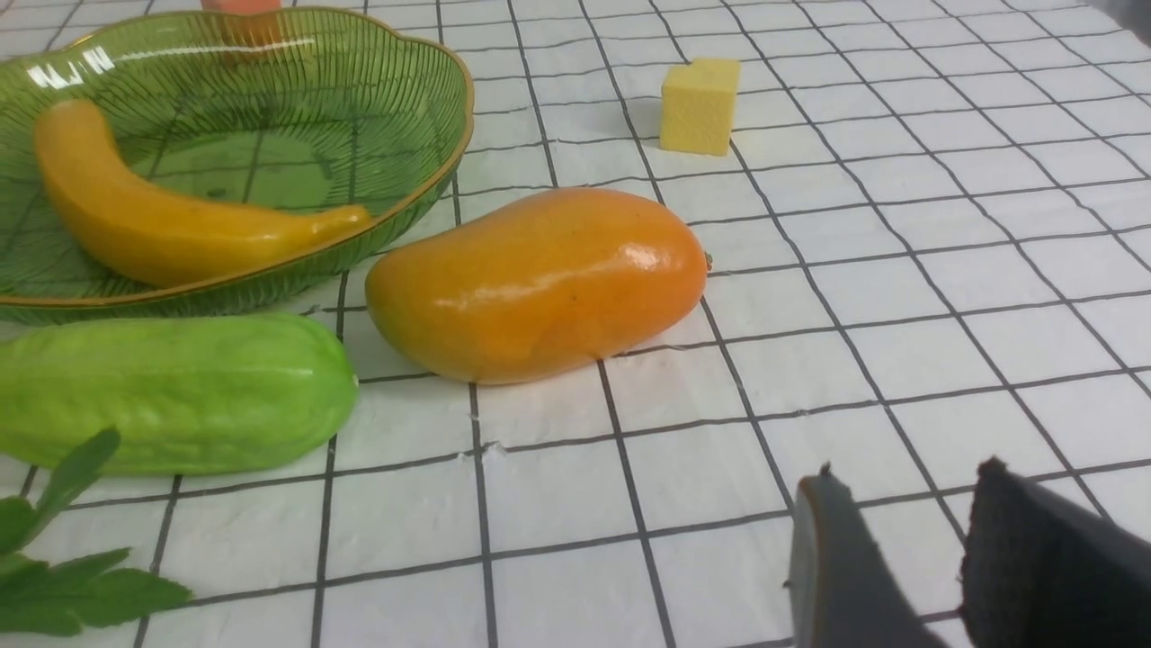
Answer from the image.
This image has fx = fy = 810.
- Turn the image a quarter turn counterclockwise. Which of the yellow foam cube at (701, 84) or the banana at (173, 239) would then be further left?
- The yellow foam cube
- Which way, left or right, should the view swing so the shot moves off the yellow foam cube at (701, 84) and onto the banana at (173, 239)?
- Left
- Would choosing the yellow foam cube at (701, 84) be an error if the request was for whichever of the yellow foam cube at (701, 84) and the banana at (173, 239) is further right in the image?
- No
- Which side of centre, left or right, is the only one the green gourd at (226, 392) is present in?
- Left
